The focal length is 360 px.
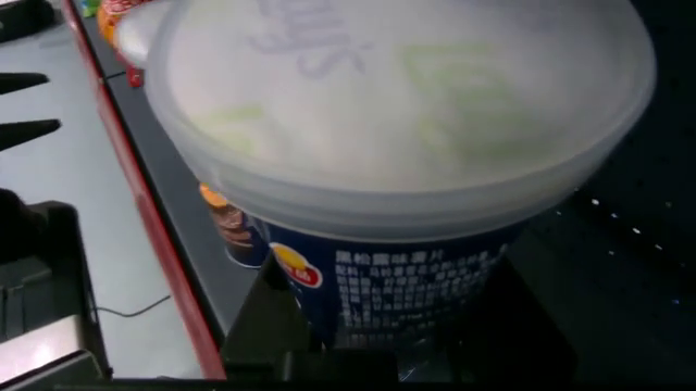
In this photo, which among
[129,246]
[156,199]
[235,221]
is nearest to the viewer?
[235,221]

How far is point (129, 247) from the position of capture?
1.270m

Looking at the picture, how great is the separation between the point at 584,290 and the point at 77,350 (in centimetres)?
55.0

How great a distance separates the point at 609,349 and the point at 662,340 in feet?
0.140

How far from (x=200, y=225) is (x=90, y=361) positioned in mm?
245

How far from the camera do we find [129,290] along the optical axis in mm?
1183

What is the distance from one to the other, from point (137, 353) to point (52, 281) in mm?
755

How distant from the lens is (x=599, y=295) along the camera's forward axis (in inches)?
12.28

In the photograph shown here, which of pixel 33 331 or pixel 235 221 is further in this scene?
pixel 33 331

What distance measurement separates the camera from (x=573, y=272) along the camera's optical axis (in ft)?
1.070

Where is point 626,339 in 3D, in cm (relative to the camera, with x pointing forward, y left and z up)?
(29.0, -23.1, -11.9)

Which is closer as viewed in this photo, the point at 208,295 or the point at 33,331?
the point at 208,295

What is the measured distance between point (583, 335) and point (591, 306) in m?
0.027

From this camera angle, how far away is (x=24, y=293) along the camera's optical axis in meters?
0.459

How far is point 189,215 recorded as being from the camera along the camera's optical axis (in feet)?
1.179

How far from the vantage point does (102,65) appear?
0.518m

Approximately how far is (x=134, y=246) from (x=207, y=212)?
1110 mm

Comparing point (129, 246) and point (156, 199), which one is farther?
point (129, 246)

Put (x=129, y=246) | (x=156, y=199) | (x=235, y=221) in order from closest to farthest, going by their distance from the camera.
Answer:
(x=235, y=221) < (x=156, y=199) < (x=129, y=246)

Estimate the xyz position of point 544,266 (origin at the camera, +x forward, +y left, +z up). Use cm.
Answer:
(33.4, -18.7, -6.8)

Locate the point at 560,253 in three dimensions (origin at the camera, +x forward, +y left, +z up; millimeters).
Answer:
(337, -204, -56)

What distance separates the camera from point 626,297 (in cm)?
30.6

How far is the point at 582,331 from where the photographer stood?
0.297 m
